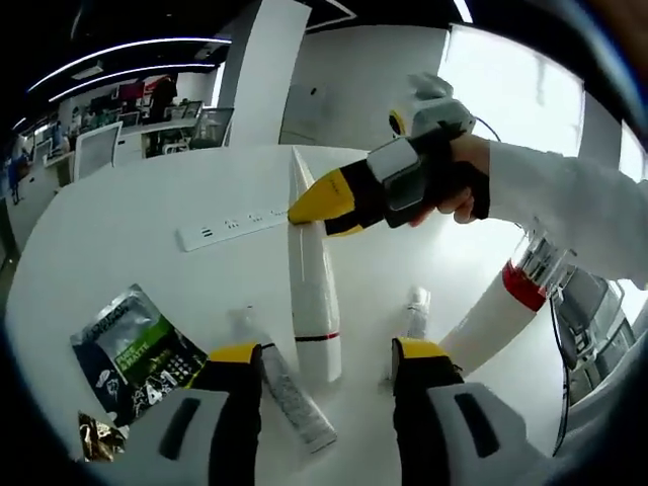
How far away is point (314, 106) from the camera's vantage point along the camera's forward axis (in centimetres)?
269.0

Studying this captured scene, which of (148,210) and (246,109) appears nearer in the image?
(148,210)

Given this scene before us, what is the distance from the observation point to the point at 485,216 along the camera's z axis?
6.01 inches

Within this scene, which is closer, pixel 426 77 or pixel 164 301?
pixel 426 77

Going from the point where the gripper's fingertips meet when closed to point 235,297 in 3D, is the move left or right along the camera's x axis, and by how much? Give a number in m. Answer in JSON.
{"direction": "left", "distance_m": 0.090}

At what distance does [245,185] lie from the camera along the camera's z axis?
418 mm

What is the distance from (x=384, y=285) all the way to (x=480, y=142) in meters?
0.195

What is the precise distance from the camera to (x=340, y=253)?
293 mm

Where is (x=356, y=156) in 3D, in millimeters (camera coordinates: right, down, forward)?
(145, -439, 1012)

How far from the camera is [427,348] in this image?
0.087 m

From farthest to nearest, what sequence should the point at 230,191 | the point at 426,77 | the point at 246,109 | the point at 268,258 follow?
the point at 246,109 > the point at 230,191 > the point at 268,258 > the point at 426,77

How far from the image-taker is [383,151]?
0.129 m

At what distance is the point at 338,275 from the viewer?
25.6 cm

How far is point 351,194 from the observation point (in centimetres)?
13.7

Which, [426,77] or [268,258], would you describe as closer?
[426,77]

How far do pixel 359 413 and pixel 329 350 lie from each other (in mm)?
64

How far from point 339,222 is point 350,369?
0.131 meters

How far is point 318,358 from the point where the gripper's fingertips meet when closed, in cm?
2.8

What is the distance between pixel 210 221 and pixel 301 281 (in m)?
0.226

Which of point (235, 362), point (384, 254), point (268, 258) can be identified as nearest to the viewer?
point (235, 362)

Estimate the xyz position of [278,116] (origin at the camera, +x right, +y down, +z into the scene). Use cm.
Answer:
(-65.5, -168.7, 244.2)

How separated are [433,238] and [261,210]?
34.3 centimetres

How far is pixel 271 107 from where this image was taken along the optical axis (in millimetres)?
2283

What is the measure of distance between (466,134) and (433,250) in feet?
0.881

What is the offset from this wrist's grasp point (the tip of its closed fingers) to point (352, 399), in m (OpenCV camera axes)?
(0.022, 0.072, 0.011)

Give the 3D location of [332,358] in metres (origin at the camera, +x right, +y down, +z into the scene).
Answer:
(0.003, 0.079, 0.131)

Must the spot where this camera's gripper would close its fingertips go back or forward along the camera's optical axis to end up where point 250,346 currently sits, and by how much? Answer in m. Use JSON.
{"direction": "back", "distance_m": 0.031}
